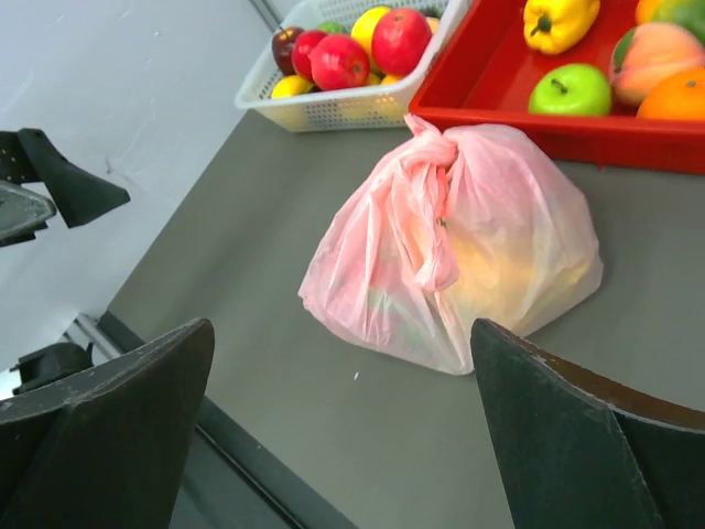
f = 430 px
Q: the camera and the spot at pixel column 581, row 49 less than 90 centimetres apart?
A: Yes
Q: Next: depth of the spot at pixel column 158, row 386 minus depth of the spot at pixel column 664, row 490. (Unit: centimeters)
A: My estimate is 4.5 centimetres.
Q: Depth estimate for the spot at pixel column 525, row 277, please. (Unit: centimeters)
A: 34.3 centimetres.
Q: Report the depth value at the spot at pixel column 45, row 249. (Unit: centimeters)
A: The camera is 76.4 centimetres from the spot at pixel column 45, row 249.
Q: Estimate how far the spot at pixel column 561, row 157 lies from the spot at pixel column 158, row 386 in the physical scene. (Unit: centimeters)
A: Just about 47.9 centimetres.
